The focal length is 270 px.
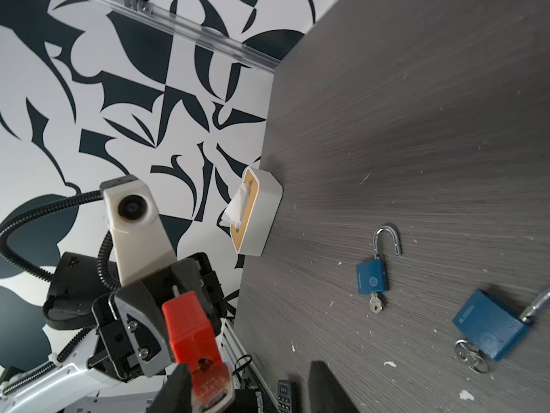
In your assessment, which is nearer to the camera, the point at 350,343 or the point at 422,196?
the point at 422,196

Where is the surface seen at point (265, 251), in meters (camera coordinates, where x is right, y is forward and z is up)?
(-0.025, 0.641, -0.101)

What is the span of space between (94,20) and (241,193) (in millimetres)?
558

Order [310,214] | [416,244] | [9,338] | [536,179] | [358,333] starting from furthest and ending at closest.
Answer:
[9,338] > [310,214] > [358,333] > [416,244] > [536,179]

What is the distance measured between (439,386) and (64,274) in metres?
0.37

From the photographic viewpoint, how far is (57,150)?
632 millimetres

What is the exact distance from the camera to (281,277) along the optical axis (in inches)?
21.77

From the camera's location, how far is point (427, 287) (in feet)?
0.92

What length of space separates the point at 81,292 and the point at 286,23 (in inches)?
27.68

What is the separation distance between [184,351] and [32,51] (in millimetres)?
833

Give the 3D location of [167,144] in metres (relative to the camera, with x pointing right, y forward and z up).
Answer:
(-0.304, 0.743, 0.160)

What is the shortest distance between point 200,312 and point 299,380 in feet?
1.21

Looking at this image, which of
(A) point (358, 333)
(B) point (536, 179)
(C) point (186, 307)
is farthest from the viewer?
(A) point (358, 333)

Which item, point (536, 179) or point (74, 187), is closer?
point (536, 179)

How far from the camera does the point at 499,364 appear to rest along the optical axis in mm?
219

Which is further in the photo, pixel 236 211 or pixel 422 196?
pixel 236 211

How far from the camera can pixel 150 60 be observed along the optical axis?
2.381ft

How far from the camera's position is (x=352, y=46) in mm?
477

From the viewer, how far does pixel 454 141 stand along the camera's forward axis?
0.944 feet

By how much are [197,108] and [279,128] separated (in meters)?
0.26

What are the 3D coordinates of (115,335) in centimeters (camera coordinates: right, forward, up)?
(-12.7, 20.1, -9.6)

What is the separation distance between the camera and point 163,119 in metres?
0.74

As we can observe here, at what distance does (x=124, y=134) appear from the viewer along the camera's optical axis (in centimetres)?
69.7
